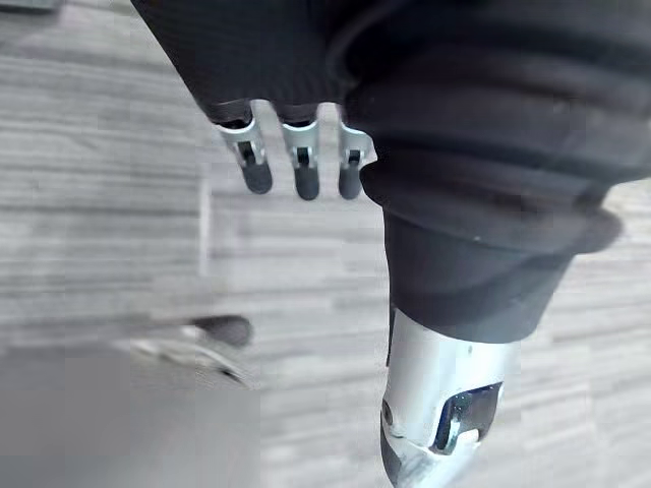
* **the point at column 415, row 265 depth (cm):** 7.9
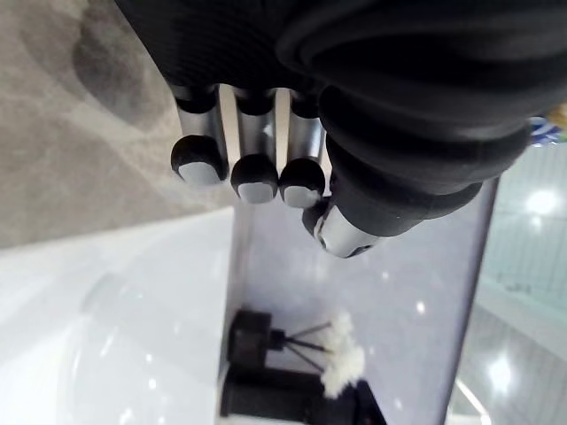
* **the point at column 19, row 281 depth (cm):** 10.4
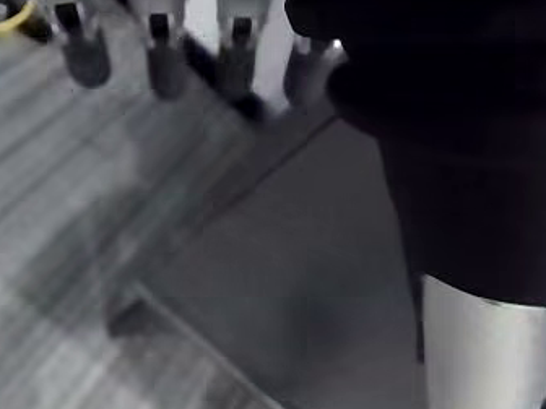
* **the point at column 296, row 5 depth (cm):** 8.1
